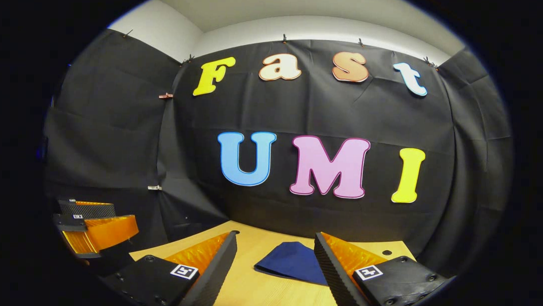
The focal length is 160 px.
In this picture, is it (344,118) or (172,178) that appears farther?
(172,178)

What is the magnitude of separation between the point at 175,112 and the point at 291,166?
3.310ft

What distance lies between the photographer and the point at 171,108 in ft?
3.48

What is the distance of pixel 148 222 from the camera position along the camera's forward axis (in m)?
0.87

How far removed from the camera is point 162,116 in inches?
42.16

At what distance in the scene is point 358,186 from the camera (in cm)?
66.8

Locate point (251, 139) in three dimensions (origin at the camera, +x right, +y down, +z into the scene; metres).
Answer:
(-0.110, -0.083, 0.869)

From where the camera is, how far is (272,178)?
0.82 meters

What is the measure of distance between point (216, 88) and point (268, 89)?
15.07 inches

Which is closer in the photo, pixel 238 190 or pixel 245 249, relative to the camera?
pixel 245 249

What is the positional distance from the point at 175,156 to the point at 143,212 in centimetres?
59.8

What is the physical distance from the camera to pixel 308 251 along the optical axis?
0.56m

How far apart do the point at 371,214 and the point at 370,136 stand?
43.8 centimetres

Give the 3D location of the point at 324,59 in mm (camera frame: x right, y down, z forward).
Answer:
(314, -650, 778)

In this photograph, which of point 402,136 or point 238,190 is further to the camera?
point 238,190

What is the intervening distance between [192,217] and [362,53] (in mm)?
1631

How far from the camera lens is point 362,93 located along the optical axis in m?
0.69

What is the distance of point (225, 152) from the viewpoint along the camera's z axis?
913 mm

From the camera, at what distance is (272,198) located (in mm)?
820

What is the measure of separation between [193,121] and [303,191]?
87.6 cm

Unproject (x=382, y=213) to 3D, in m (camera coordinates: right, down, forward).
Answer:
(0.560, 0.338, 0.613)
